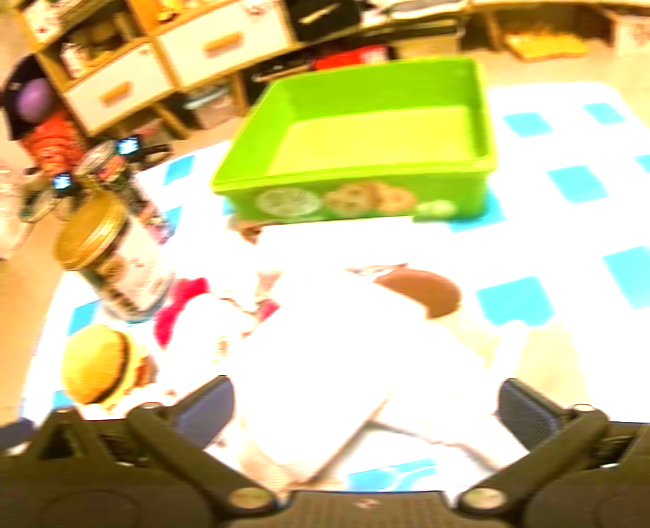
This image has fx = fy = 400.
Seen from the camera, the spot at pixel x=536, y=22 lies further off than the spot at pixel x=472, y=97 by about 68 cm.
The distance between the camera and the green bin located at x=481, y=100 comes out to 32 cm.
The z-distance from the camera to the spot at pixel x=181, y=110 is 122 cm.
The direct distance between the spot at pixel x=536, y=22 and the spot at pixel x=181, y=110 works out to 127 cm.
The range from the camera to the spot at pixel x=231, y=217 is 41 cm.
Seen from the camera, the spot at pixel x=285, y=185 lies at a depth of 33 cm.
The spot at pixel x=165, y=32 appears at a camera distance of 95 cm.
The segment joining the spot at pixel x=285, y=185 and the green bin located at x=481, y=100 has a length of 19 cm.
